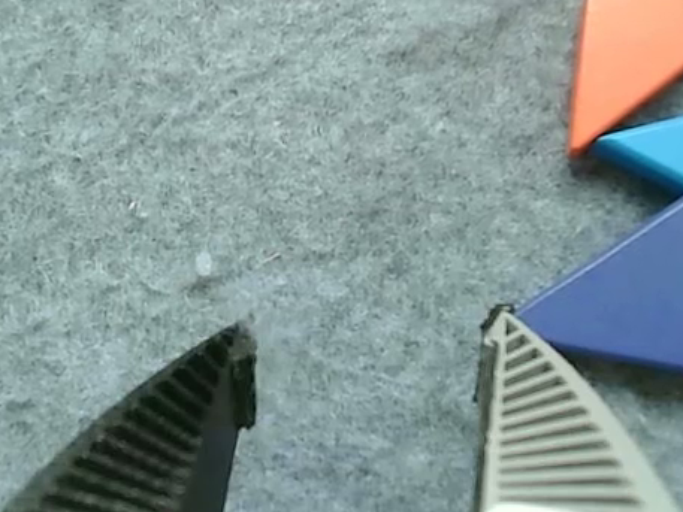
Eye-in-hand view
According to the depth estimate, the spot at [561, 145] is 14.8 cm from the camera.
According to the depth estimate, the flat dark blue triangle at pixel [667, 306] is 12.9 cm from the camera.
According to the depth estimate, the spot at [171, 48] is 16.9 cm from the camera.
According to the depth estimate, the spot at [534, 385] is 10.1 cm from the camera.
